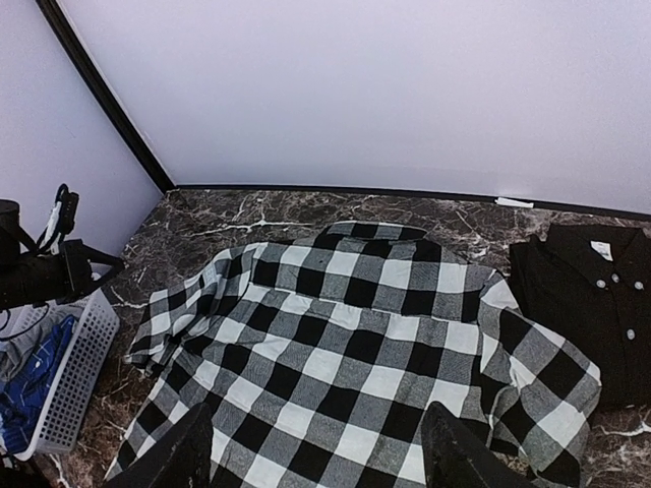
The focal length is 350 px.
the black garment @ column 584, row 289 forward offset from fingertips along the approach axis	21 cm
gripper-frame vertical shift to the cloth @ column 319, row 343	21 cm down
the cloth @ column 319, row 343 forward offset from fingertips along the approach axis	27 cm
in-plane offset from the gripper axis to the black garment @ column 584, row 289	31 cm to the right and 10 cm down
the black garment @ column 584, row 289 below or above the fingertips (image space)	above
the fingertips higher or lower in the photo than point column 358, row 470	higher
